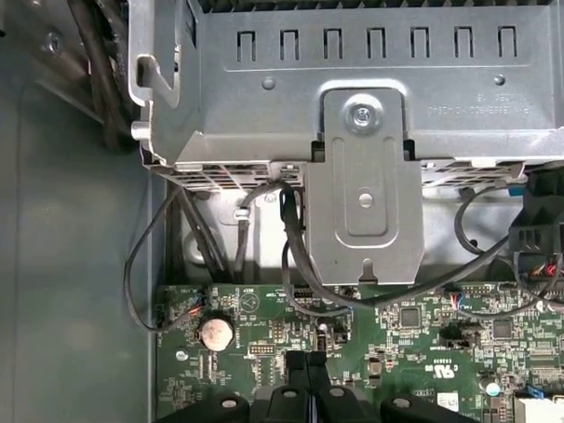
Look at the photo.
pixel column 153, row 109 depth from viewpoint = 10 centimetres
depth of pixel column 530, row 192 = 19 centimetres
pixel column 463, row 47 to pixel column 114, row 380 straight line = 23 centimetres
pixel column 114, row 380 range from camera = 18 centimetres
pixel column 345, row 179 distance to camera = 16 centimetres
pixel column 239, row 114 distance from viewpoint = 16 centimetres
